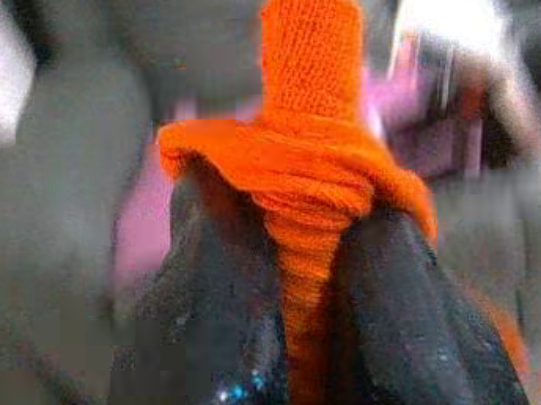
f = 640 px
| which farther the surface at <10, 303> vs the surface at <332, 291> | The surface at <10, 303> |
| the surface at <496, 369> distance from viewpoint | 6.4 cm |
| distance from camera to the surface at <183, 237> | 7.5 cm |
